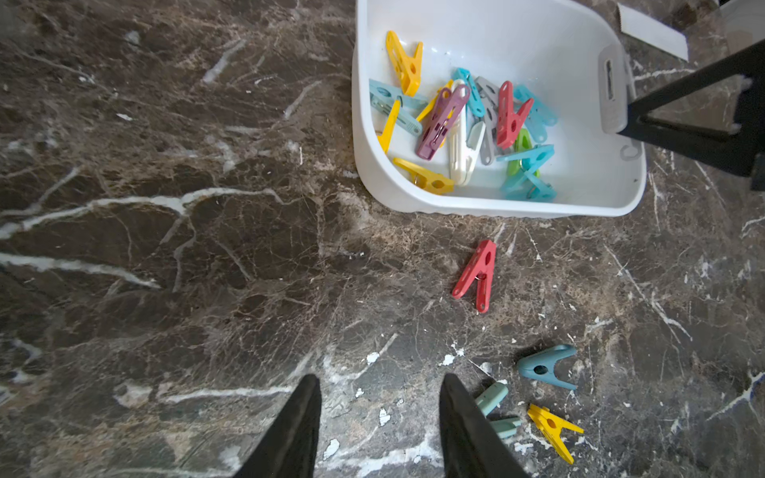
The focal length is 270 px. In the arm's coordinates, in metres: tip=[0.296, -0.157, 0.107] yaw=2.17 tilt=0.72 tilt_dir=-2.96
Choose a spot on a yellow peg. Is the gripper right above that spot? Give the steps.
Yellow peg: pixel (431, 181)
Spot straight below the gripper: (332, 343)
Offset right in the image ≈ 0.071 m
Offset up in the image ≈ 0.110 m
Image right, in the arm's axes = (cos(yaw), sin(yaw)) = (cos(2.17), sin(2.17)) = (-0.564, 0.826)
Image up, in the arm's axes = (-sin(yaw), cos(yaw)) = (-0.826, -0.564)
Move = offset right × image right + offset up × image up = 0.071 × (-0.564, 0.826) + 0.110 × (-0.826, -0.564) = (-0.131, -0.003) m
New position = tip + move = (0.296, -0.157) + (-0.131, -0.003) = (0.165, -0.160) m
Length of the move = √((-0.131)² + (-0.003)²) = 0.131 m
Lined up (within 0.02 m)? 0.131 ≥ 0.02, so no
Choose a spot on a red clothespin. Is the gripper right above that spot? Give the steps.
Red clothespin: pixel (479, 269)
Spot straight below the gripper: (332, 343)
Offset right in the image ≈ 0.116 m
Offset up in the image ≈ 0.048 m
Image right, in the arm's axes = (cos(yaw), sin(yaw)) = (cos(2.17), sin(2.17)) = (-0.564, 0.826)
Image up, in the arm's axes = (-sin(yaw), cos(yaw)) = (-0.826, -0.564)
Move = offset right × image right + offset up × image up = 0.116 × (-0.564, 0.826) + 0.048 × (-0.826, -0.564) = (-0.105, 0.069) m
New position = tip + move = (0.296, -0.157) + (-0.105, 0.069) = (0.191, -0.088) m
Length of the move = √((-0.105)² + 0.069²) = 0.126 m
Lined up (within 0.02 m)? 0.126 ≥ 0.02, so no
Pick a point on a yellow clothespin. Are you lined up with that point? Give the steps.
Yellow clothespin: pixel (551, 424)
Spot straight below the gripper: (332, 343)
Offset right in the image ≈ 0.186 m
Offset up in the image ≈ -0.072 m
Image right, in the arm's axes = (cos(yaw), sin(yaw)) = (cos(2.17), sin(2.17)) = (-0.564, 0.826)
Image up, in the arm's axes = (-sin(yaw), cos(yaw)) = (-0.826, -0.564)
Move = offset right × image right + offset up × image up = 0.186 × (-0.564, 0.826) + (-0.072) × (-0.826, -0.564) = (-0.045, 0.194) m
New position = tip + move = (0.296, -0.157) + (-0.045, 0.194) = (0.251, 0.037) m
Length of the move = √((-0.045)² + 0.194²) = 0.199 m
Lined up (within 0.02 m)? 0.199 ≥ 0.02, so no
